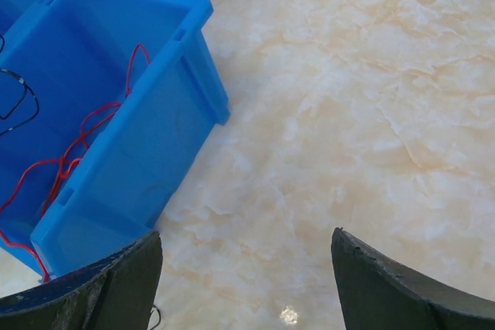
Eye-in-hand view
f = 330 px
<question>Quick one: fingertip distance to the blue bin seen at 71,43 in inches?</question>
<answer>Distance is 11.0 inches.</answer>
